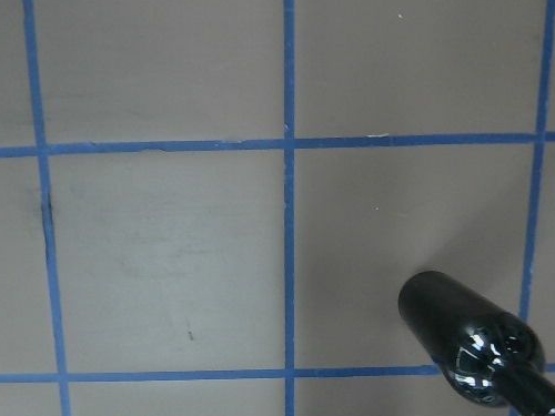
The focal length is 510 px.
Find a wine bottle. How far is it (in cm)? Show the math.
Pixel: (488, 354)
Opposite edges: (475, 401), (522, 321)
Size in the image = √((522 − 475)² + (401 − 321)²) = 93 px
Physical size ≈ 6.6 cm
Depth = focal length × physical size ÷ size in the image = 510 × 6.6 ÷ 93 = 36.2 cm
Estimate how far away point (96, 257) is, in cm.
51.9
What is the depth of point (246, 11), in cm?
47.4
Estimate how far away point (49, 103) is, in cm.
49.1
